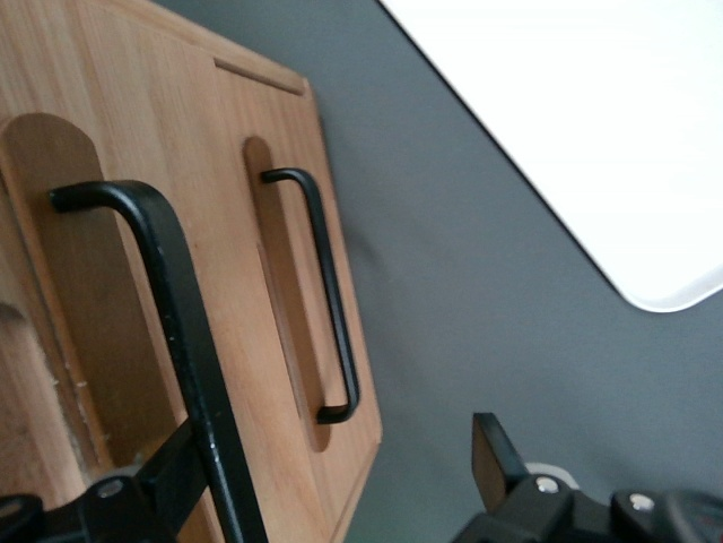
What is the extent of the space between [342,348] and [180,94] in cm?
17.5

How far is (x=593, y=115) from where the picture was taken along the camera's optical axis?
1.079ft

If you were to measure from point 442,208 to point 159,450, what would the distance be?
30.3 cm

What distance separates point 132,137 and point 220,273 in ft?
0.232

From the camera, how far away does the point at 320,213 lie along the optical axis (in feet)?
0.882

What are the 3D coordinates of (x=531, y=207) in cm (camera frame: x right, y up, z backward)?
(13.5, 5.3, -35.5)

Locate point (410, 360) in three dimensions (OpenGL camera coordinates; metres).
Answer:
(0.042, -0.084, -0.415)

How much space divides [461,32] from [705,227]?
239mm

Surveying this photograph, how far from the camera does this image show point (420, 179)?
0.372m

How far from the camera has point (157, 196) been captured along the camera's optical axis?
0.129 metres

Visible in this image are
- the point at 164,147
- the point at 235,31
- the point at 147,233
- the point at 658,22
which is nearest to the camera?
the point at 147,233

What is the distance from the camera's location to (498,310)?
38.2 cm

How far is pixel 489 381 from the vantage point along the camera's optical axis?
15.74 inches

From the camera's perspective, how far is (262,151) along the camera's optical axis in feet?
0.878

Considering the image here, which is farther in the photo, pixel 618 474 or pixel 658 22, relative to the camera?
pixel 618 474

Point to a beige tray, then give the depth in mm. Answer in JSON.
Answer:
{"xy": [588, 136], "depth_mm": 333}

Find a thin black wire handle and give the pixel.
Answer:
(182, 339)

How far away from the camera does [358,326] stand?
41.1cm

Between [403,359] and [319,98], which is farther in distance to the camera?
[403,359]
